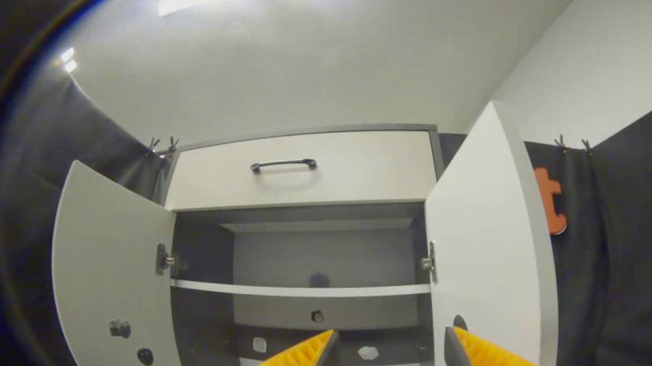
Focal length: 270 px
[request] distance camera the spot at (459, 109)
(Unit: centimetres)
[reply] Somewhere near 201.8 cm.
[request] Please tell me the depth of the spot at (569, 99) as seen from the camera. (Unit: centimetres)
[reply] Its depth is about 87.9 cm.
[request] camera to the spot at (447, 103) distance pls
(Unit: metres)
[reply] Looks like 1.980 m.
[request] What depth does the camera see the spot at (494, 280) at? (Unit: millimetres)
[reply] Roughly 146 mm from the viewpoint.
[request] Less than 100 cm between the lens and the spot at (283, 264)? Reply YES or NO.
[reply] YES
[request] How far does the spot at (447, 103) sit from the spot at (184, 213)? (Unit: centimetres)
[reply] 217.0 cm
